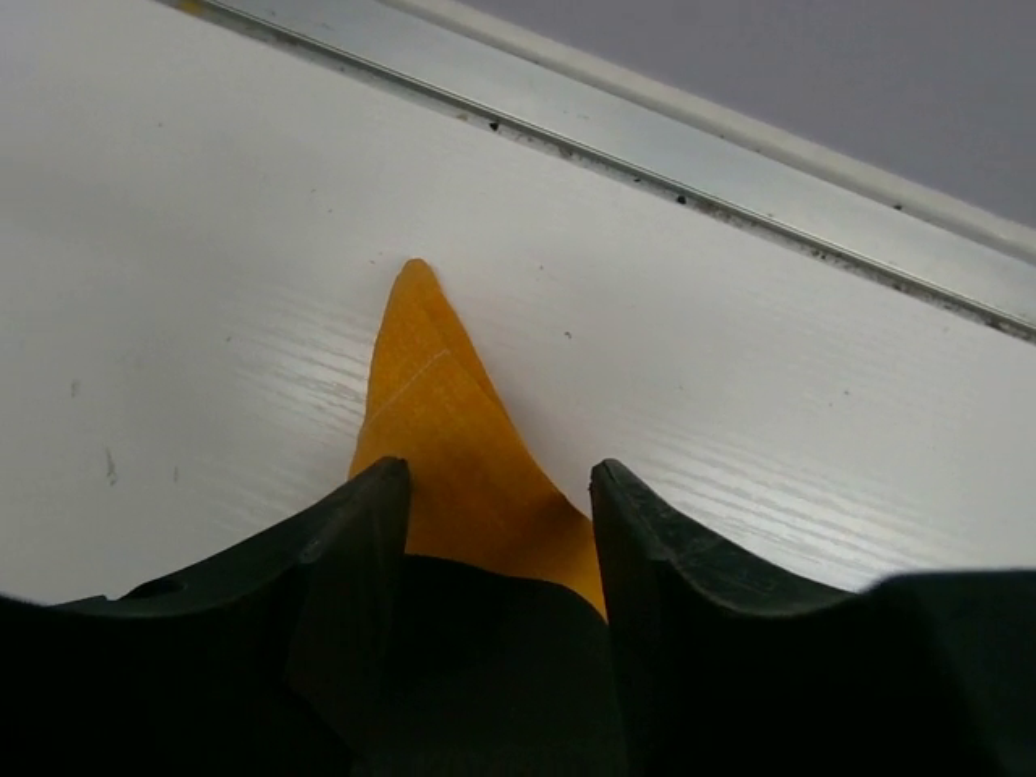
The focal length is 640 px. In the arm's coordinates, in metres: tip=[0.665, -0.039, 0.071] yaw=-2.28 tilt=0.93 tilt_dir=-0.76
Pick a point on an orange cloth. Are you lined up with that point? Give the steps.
Orange cloth: at (488, 510)
Where the gripper would land if it went straight down: (495, 460)
Gap right in the image ≈ -0.002 m
Gap up in the image ≈ -0.013 m
Image right, in the arm's axes = (cos(yaw), sin(yaw)) = (cos(-2.28), sin(-2.28)) = (-0.651, -0.759)
Image up, in the arm's axes = (-sin(yaw), cos(yaw)) = (0.759, -0.651)
Move = gap right * image right + gap up * image up = -0.002 * (-0.651, -0.759) + (-0.013) * (0.759, -0.651) = (-0.009, 0.010) m
Goal = tip + move = (0.665, -0.039) + (-0.009, 0.010) = (0.656, -0.029) m
Distance to move = sqrt((-0.009)^2 + 0.010^2) = 0.013 m
Lined up (within 0.02 m)? 0.013 < 0.02, so yes
